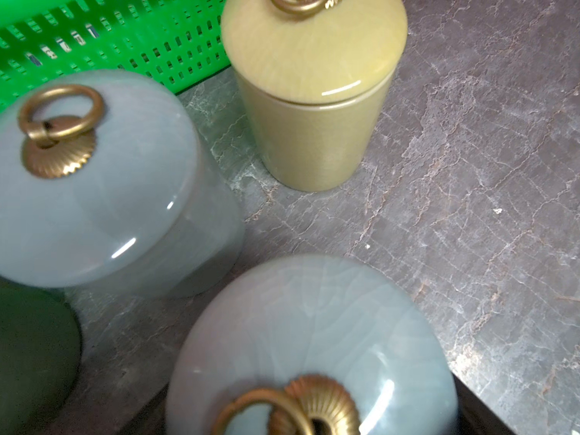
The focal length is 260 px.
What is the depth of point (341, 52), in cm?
9.9
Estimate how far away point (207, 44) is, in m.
0.177
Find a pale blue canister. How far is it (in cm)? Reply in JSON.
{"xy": [305, 338], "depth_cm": 6.6}
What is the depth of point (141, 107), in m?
0.092
